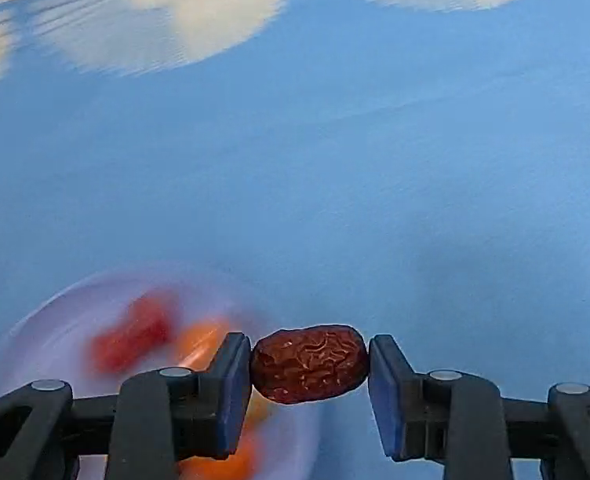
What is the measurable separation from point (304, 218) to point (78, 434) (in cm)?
30.8

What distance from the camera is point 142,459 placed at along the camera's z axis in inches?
2.99

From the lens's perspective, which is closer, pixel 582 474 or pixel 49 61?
pixel 582 474

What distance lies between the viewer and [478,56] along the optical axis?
482 millimetres

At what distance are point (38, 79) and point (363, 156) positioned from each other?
31.7 centimetres

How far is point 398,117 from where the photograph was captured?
1.457 feet

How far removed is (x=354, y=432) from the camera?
0.992 ft

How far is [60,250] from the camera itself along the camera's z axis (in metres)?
0.389

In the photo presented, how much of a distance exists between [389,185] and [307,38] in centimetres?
18.4

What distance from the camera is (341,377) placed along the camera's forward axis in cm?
13.9

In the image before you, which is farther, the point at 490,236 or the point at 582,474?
the point at 490,236

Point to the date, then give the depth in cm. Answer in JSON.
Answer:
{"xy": [308, 374], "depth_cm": 13.9}

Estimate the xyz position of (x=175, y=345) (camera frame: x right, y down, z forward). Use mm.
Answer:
(-68, 60, 326)

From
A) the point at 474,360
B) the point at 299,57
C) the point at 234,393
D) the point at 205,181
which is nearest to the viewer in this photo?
the point at 234,393

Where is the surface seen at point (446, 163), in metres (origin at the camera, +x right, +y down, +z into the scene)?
(0.110, -0.055, 0.414)

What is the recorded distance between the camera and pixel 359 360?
140 mm

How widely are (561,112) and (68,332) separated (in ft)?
1.332

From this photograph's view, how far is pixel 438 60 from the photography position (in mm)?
480
